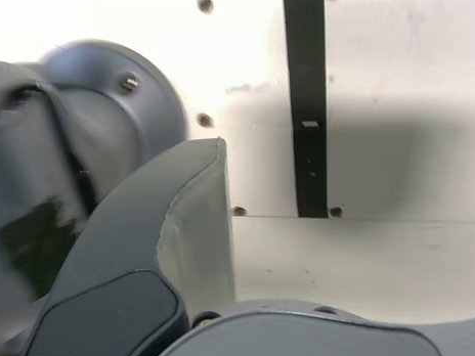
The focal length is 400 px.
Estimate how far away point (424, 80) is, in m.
0.21
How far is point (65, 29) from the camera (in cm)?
23.2
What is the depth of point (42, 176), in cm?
16.3
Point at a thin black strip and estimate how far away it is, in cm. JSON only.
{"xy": [306, 87], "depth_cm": 22.1}
